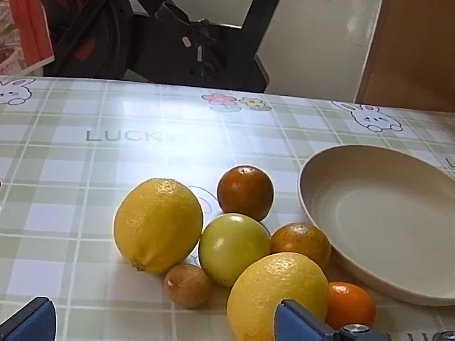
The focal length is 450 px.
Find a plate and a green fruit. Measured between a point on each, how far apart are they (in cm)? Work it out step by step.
Plate: at (405, 229), depth: about 34.9 cm
Green fruit: at (233, 243), depth: about 27.3 cm
Offset in the image plane: about 16.6 cm
Depth offset = 34.9 - 27.3 = 7.6 cm
Straight-line distance = sqrt(offset in the image plane^2 + depth offset^2) = sqrt(16.6^2 + 7.6^2) = 18.3 cm
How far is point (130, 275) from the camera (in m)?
0.296
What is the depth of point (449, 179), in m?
0.374
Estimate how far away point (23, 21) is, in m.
1.131
